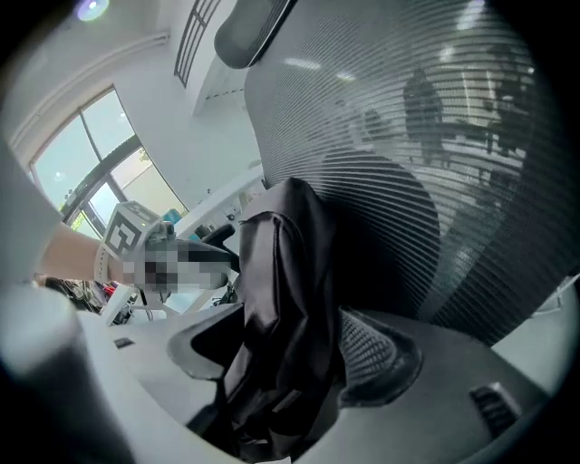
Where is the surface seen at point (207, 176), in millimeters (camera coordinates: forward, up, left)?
(2574, 1323, 1816)

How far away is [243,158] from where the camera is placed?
298.6 centimetres

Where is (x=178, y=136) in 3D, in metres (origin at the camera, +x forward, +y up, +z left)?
(1.942, 2.042, 2.261)

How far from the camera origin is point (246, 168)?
122.43 inches

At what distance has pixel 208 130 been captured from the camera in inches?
89.66

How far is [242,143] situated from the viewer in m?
2.86

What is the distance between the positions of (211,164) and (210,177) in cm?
28.5

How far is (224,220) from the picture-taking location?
2.86m

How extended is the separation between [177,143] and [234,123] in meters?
1.39

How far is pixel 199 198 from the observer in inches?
102.18

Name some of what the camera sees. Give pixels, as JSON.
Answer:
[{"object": "bag", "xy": [281, 325]}, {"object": "chair backrest", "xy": [426, 180]}]

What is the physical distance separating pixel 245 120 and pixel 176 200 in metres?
2.53

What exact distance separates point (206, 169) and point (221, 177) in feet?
1.26

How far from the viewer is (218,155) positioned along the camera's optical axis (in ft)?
8.54

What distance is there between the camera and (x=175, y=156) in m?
2.04
